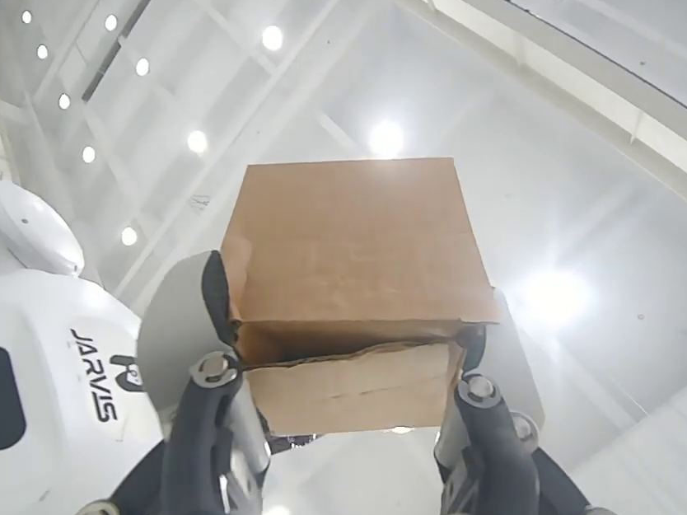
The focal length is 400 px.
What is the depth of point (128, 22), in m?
7.159
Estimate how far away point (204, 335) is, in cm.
9.5
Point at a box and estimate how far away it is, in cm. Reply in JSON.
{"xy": [356, 273], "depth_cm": 11.3}
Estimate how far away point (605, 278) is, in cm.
479.9
